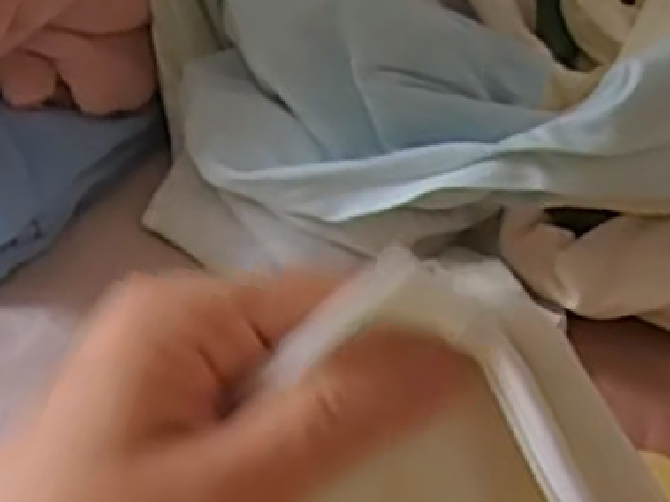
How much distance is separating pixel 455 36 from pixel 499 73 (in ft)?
0.084

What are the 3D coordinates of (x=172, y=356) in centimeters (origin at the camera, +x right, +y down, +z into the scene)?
(-3.2, 2.1, 23.2)

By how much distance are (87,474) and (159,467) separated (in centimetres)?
1.4

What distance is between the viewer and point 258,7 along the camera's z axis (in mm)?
490

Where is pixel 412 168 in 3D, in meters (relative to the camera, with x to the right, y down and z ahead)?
(0.032, -0.034, 0.476)

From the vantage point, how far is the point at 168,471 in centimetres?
22.0

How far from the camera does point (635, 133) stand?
1.521 feet

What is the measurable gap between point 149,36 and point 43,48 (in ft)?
0.163

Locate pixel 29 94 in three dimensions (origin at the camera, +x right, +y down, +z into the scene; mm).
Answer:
(-142, -73, 551)

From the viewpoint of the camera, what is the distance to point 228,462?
0.220 m

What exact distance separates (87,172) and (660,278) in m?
0.266

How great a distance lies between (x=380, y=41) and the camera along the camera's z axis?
19.04 inches

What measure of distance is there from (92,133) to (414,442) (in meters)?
0.369

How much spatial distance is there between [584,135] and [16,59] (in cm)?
26.5

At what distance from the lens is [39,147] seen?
54.4 centimetres

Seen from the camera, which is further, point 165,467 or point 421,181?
point 421,181

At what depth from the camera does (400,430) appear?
231 millimetres

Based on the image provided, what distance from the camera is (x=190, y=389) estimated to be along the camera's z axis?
0.232m

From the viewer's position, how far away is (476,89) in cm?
49.7

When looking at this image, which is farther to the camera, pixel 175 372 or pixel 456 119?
pixel 456 119
